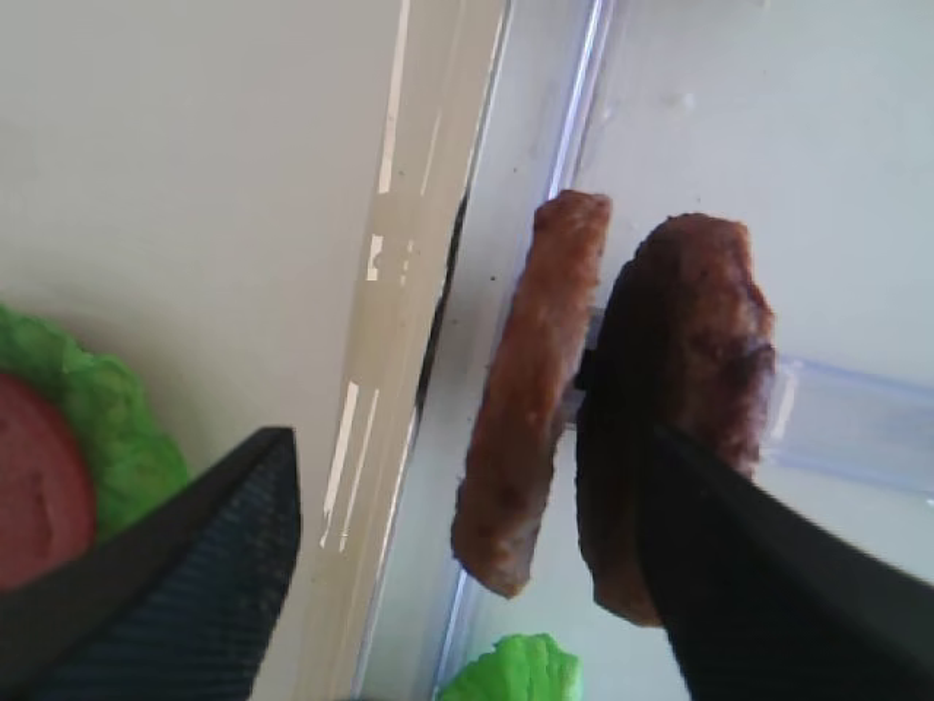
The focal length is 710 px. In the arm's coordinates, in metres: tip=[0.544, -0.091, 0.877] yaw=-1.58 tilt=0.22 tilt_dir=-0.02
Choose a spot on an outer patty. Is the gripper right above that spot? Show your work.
Outer patty: at (520, 422)
Going straight down, the gripper lands at: (468, 469)
Offset right in the image ≈ 0.009 m
Offset up in the image ≈ 0.010 m
Image right, in the arm's axes = (cos(yaw), sin(yaw)) = (cos(-1.58), sin(-1.58)) = (-0.009, -1.000)
Image up, in the arm's axes = (-sin(yaw), cos(yaw)) = (1.000, -0.009)
Move = offset right × image right + offset up × image up = 0.009 × (-0.009, -1.000) + 0.010 × (1.000, -0.009) = (0.010, -0.009) m
New position = tip + move = (0.544, -0.091) + (0.010, -0.009) = (0.554, -0.100) m
Distance to move = √(0.010² + (-0.009)²) = 0.013 m
Lined up (within 0.02 m)? 0.013 < 0.02, so yes
